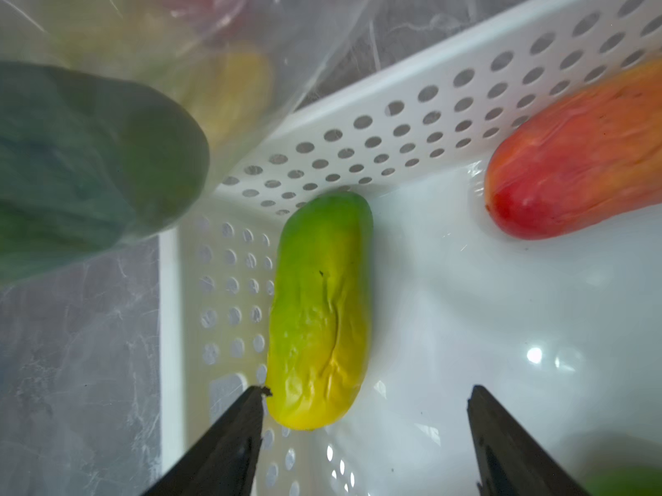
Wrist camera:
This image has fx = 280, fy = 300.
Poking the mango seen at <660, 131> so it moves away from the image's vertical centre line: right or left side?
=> left
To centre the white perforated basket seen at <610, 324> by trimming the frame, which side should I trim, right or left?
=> left
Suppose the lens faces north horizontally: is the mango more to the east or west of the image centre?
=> east
